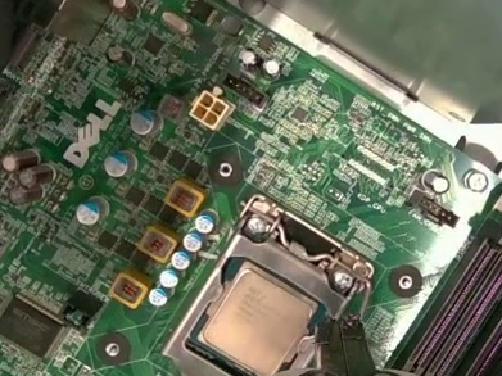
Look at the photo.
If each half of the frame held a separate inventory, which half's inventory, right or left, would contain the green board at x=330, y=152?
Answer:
Right.
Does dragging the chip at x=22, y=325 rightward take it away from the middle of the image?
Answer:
No.
